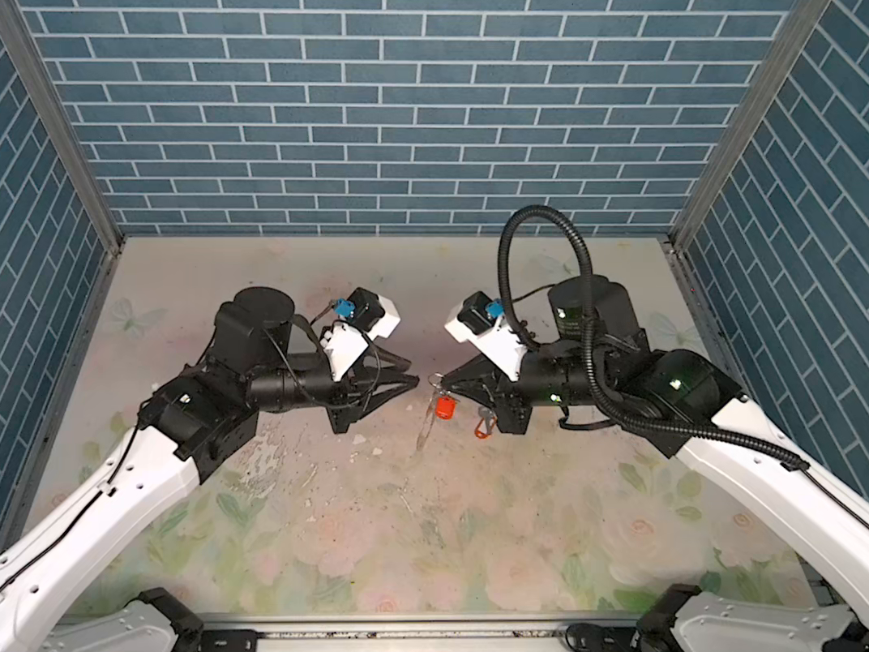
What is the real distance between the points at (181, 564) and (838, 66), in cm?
116.8
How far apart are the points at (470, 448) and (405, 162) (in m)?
0.535
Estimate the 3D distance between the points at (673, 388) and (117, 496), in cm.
45.7
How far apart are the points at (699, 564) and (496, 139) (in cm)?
74.4
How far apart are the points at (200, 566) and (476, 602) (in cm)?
38.1
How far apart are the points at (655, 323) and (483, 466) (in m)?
0.458
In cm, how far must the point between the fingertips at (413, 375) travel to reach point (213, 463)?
23.9
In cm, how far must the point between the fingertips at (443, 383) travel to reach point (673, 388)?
26.1
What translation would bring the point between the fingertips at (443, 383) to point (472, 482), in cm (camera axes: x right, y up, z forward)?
6.9, -18.4, 21.6
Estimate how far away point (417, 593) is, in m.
0.811
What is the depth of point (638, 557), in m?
0.842
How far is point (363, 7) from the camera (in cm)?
90.3
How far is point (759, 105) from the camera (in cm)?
102.1
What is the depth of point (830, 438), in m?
0.870
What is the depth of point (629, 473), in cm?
92.1
